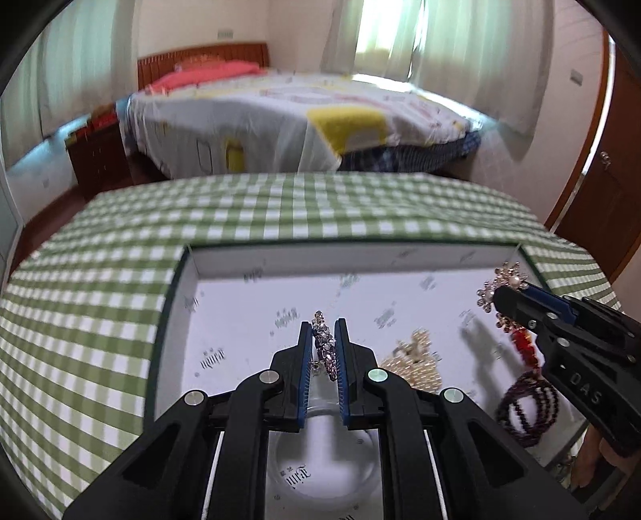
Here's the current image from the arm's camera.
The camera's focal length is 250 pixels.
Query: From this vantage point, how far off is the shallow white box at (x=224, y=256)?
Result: 175 mm
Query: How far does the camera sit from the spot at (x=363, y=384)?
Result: 74 mm
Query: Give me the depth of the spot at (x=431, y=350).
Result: 160 mm
